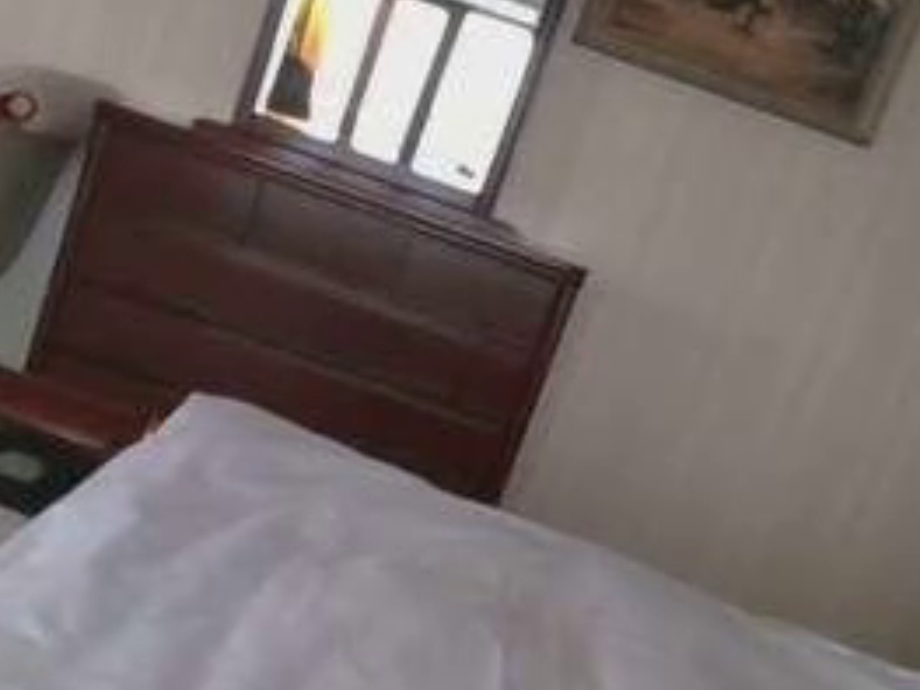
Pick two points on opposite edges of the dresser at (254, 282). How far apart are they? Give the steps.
Actual span ≈ 115.7 cm
Opposite edges: (69, 227), (548, 371)
Span in the image = √((548 - 69)² + (371 - 227)²) = 500 px
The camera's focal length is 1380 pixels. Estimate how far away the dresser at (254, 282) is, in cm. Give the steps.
Depth = focal length · actual span / span in the image = 1380 · 115.7 / 500 = 319.3 cm
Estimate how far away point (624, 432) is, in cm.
370.0
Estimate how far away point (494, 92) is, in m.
3.506
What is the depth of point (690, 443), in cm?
370.2
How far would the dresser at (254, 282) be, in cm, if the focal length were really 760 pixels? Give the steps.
Depth = focal length · actual span / span in the image = 760 · 115.7 / 500 = 175.9 cm
